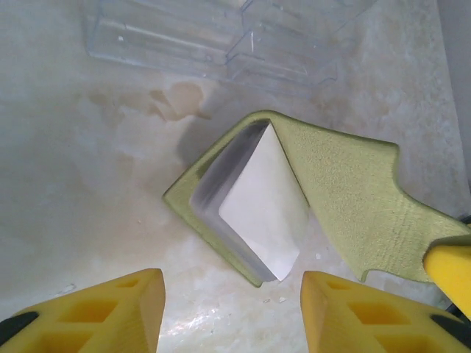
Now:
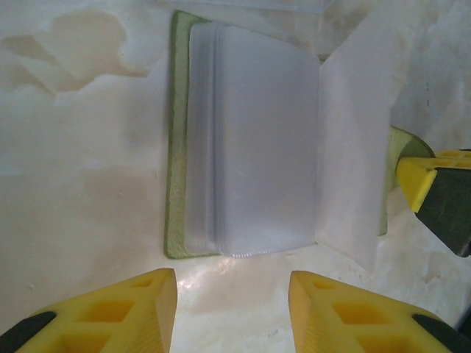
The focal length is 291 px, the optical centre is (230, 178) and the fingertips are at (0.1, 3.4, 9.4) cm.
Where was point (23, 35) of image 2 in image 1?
[158, 90]
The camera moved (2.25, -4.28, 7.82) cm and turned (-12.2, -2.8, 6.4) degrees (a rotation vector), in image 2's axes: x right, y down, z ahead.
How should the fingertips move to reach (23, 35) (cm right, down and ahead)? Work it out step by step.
Match in image 1: (158, 90)
Lens distortion: small
Without the rotation = (158, 90) rotated by (12.2, 2.8, -6.4) degrees = (153, 27)
Parallax in x = 153 - 23 = 130 px
Pixels from centre = 153 - 230 = -77 px
Depth = (focal length * move right - pixels from centre * move ahead) / parallax = (291 * 2.25 - (-77) * 7.82) / 130 = (654.75 - (-602.14)) / 130 = 1256.89 / 130 = 9.7 cm
Right of the camera ≈ -7.0 cm
Down from the camera ≈ -4.9 cm
From the fingertips = (right, down, depth) - fingertips = (-7.0, -4.9, 9.7) - (0.1, 3.4, 9.4) = (-7.1, -8.3, 0.3) cm
Between the fingers? no
